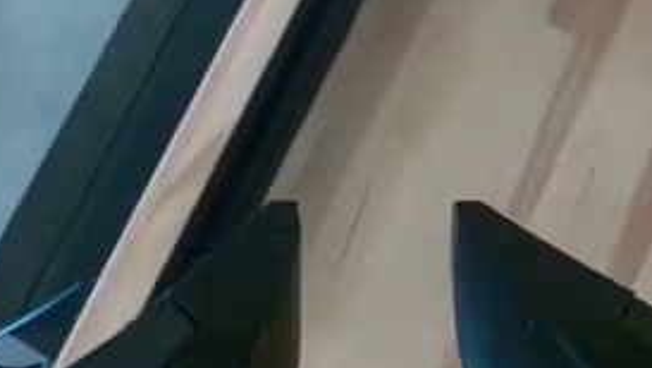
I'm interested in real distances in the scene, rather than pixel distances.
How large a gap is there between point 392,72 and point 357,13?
0.094 feet

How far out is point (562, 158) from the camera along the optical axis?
0.303 metres

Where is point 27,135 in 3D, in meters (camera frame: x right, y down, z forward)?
(-0.472, -0.078, 1.211)

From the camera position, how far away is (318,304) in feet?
1.003

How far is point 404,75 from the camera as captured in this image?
1.018ft

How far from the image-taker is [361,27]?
31.3 cm

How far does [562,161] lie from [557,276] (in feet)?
0.762

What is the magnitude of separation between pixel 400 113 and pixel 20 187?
1029 millimetres

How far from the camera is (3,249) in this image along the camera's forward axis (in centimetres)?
67.3

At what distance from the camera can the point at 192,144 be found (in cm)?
30.8

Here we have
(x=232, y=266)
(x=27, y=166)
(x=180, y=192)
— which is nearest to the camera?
(x=232, y=266)

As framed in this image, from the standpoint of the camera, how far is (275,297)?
3.00 inches

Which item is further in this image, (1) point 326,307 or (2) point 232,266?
(1) point 326,307

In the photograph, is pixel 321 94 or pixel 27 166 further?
pixel 27 166

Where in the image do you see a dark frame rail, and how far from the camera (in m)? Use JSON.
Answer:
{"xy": [333, 29], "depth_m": 0.307}

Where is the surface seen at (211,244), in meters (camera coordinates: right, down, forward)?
(-0.045, 0.023, 0.304)

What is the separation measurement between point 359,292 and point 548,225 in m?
0.077

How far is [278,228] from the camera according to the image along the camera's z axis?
94 millimetres
